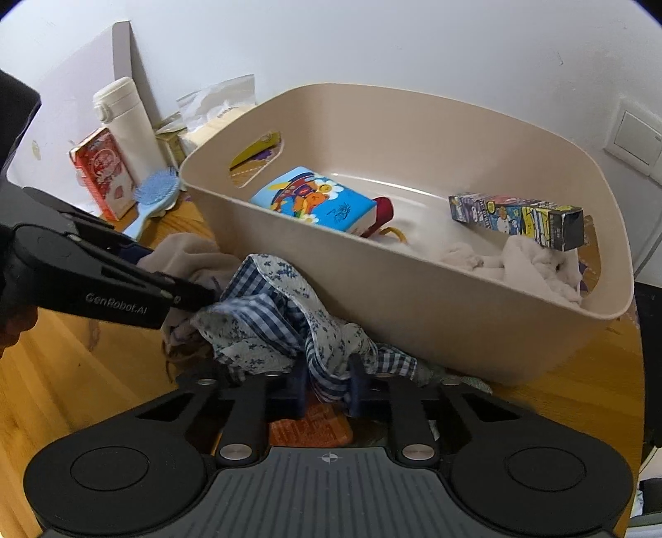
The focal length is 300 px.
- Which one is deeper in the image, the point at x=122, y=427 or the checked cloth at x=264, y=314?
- the checked cloth at x=264, y=314
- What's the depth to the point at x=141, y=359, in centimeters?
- ~23.1cm
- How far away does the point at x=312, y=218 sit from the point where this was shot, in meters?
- ~0.168m
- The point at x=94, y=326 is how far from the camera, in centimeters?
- ~25.6cm
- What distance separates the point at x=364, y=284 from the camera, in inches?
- ~5.9in
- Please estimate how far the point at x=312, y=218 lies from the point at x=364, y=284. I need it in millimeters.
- ~48mm
